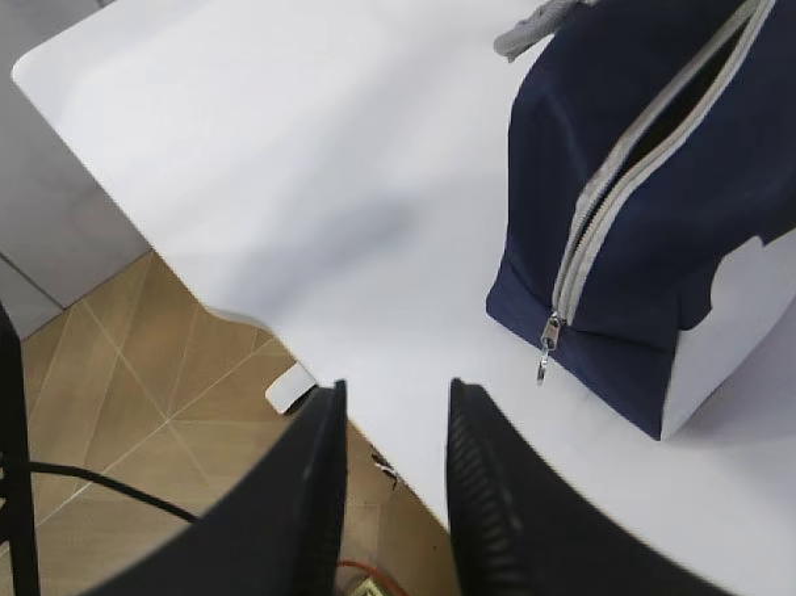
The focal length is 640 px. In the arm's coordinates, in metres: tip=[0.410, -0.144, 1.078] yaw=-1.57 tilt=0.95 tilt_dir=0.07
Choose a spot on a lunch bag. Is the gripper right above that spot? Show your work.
Lunch bag: pixel (661, 197)
Spot straight below the gripper: (435, 586)
Error right in the image ≈ 0.098 m
Error up in the image ≈ 0.118 m
Image right, in the arm's axes = (cos(yaw), sin(yaw)) = (cos(-1.57), sin(-1.57)) = (0.001, -1.000)
Image up, in the arm's axes = (-sin(yaw), cos(yaw)) = (1.000, 0.001)
Move = error right * image right + error up * image up = 0.098 * (0.001, -1.000) + 0.118 * (1.000, 0.001) = (0.118, -0.098) m
Target = tip + move = (0.410, -0.144) + (0.118, -0.098) = (0.528, -0.242) m
Length of the move = sqrt(0.118^2 + (-0.098)^2) = 0.153 m
Lined up (within 0.02 m)? 0.153 >= 0.02, so no
